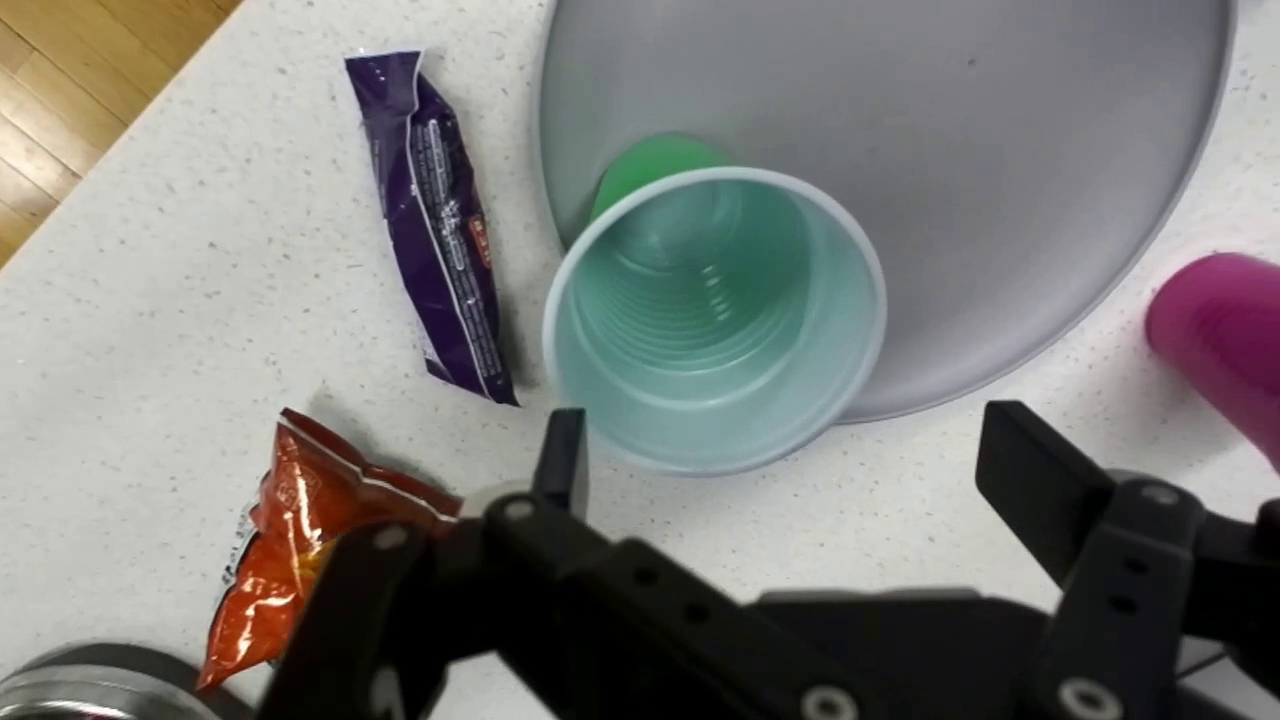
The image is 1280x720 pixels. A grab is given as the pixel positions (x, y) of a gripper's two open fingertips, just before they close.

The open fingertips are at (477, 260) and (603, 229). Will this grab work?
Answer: No

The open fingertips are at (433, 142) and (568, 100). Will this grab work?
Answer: No

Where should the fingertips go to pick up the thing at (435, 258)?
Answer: [[382, 246], [516, 230]]

